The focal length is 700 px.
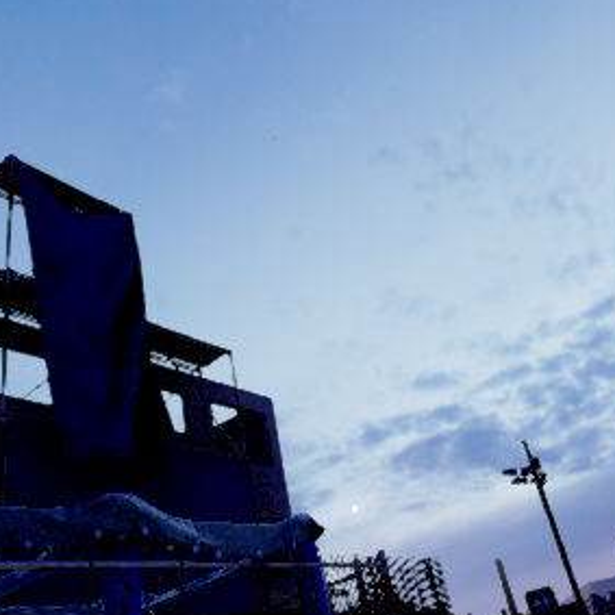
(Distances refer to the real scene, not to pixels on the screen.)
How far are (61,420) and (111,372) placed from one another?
2381 mm

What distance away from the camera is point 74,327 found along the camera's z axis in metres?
19.3

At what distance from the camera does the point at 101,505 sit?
4.53 m

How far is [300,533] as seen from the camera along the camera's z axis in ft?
19.1

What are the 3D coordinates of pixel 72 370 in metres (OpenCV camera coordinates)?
(-5.75, 1.60, 18.49)

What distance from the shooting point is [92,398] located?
18.5 m

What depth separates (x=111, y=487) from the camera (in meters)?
18.2

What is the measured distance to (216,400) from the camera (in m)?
25.7

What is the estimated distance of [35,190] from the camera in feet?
68.2

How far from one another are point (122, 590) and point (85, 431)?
1405 cm

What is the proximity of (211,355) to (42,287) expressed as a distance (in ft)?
23.3

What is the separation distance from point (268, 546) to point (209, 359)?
19.9 metres

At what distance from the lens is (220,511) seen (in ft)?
67.8

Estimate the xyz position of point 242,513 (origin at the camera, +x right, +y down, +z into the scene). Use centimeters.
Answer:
(-181, 619, 2132)

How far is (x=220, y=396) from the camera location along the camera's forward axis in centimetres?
2593

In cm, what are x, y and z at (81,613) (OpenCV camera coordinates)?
(-190, 265, 636)

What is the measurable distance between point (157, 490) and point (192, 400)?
5647 mm
